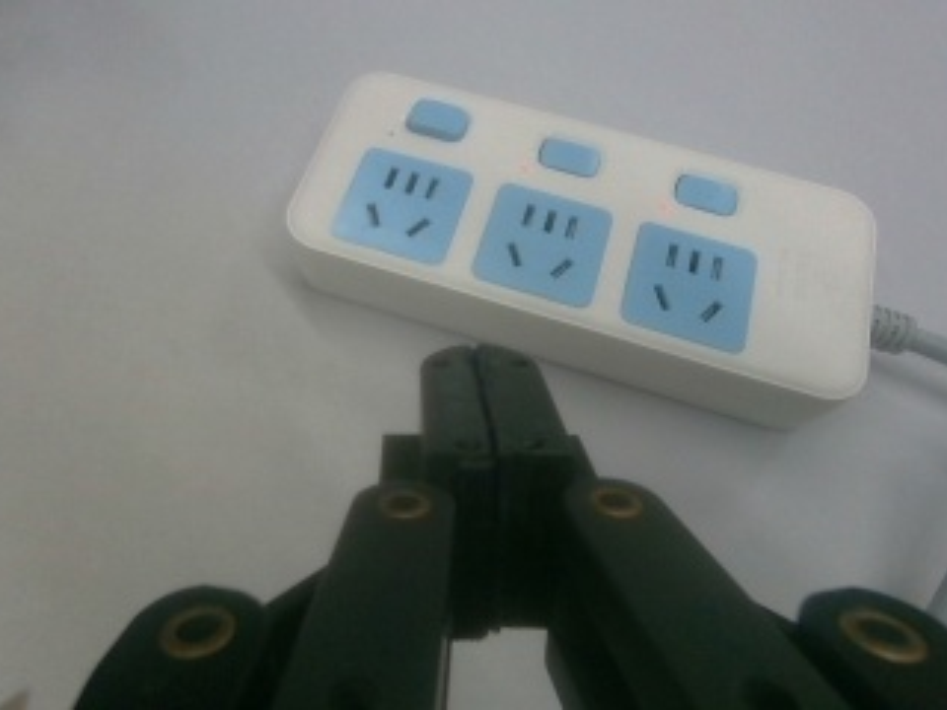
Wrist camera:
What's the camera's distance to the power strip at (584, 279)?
I'd estimate 17.9 cm.
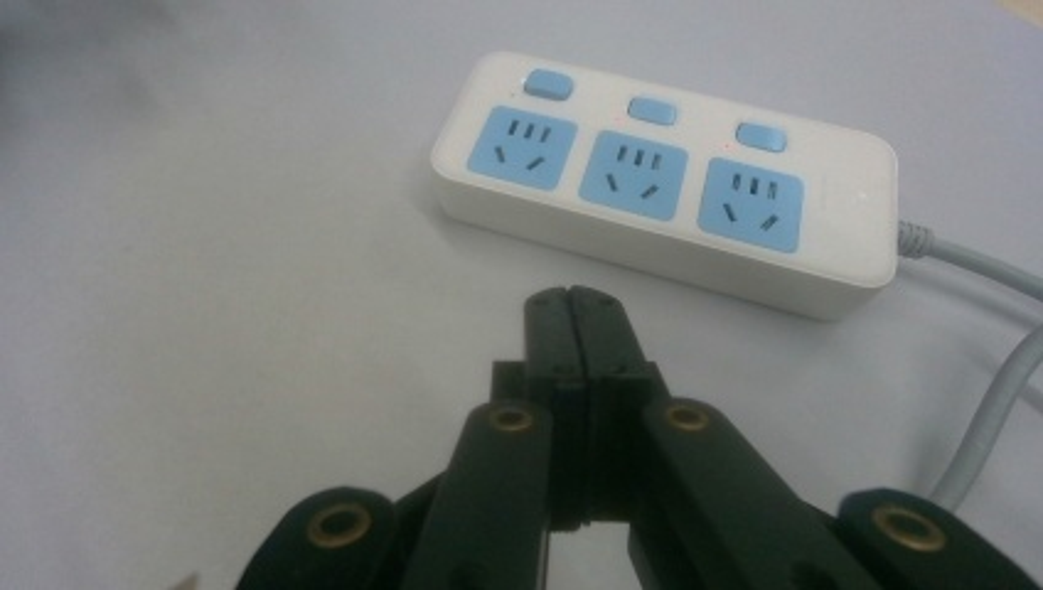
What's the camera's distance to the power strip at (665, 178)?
I'd estimate 19.2 cm.
